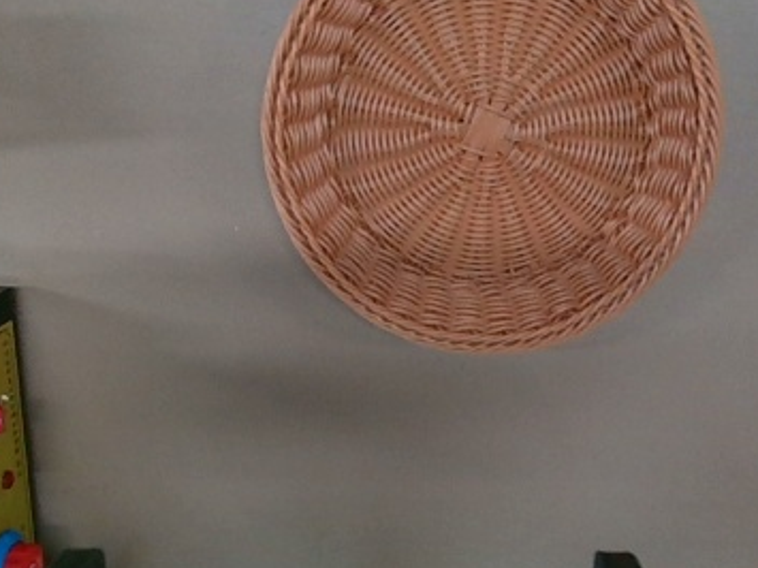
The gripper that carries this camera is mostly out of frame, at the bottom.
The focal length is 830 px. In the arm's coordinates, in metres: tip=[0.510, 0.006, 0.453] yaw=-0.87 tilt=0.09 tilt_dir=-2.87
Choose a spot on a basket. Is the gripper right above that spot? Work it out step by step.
Basket: at (492, 118)
Where the gripper would land: (420, 219)
Gap right in the image: about 0.050 m
Gap up in the image: about 0.070 m
Image right, in the arm's axes = (cos(yaw), sin(yaw)) = (cos(-0.87), sin(-0.87)) = (0.645, -0.764)
Image up, in the arm's axes = (-sin(yaw), cos(yaw)) = (0.764, 0.645)
Move = gap right * image right + gap up * image up = 0.050 * (0.645, -0.764) + 0.070 * (0.764, 0.645) = (0.086, 0.007) m
Goal = tip + move = (0.510, 0.006) + (0.086, 0.007) = (0.596, 0.013) m
Distance to move = sqrt(0.086^2 + 0.007^2) = 0.086 m
Lined up (within 0.02 m)? 0.086 >= 0.02, so no
